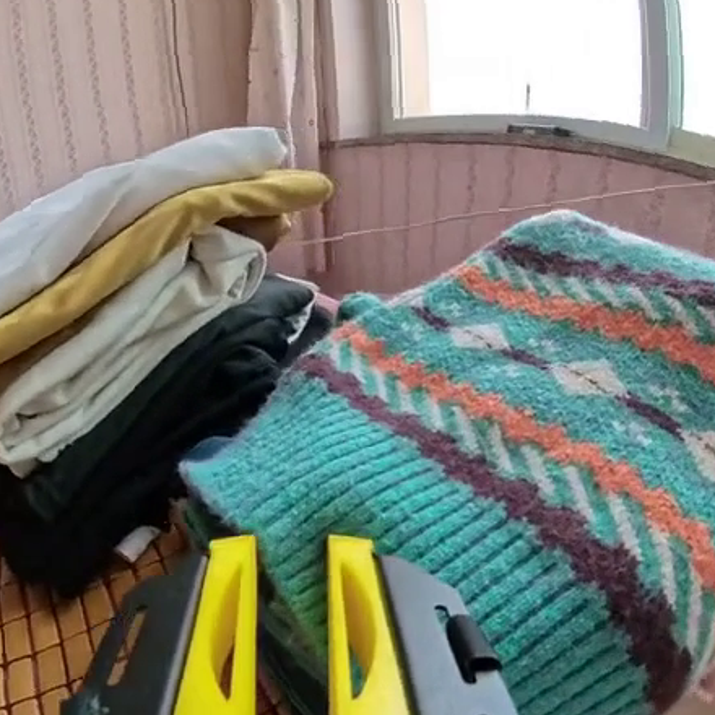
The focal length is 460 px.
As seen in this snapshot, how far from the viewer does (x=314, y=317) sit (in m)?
0.472

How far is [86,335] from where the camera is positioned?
25.5cm

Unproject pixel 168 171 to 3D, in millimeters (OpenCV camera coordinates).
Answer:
(-119, -134, 294)

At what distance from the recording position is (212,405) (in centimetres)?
32.3

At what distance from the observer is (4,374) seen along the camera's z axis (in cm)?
22.2

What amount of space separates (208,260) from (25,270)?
12.3cm

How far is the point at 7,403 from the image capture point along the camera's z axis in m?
0.221

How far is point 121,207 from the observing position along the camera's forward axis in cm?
27.6

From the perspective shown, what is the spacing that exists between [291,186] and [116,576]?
309 millimetres

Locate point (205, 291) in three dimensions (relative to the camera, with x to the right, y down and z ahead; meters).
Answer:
(-0.104, -0.051, 0.320)

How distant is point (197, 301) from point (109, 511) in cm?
15.7

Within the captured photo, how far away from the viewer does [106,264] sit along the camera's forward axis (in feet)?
0.831

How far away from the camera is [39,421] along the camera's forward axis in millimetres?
251

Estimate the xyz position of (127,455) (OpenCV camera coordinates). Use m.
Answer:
(-0.158, 0.059, 0.283)

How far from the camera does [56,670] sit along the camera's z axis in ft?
0.635

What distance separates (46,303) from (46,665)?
0.229 meters
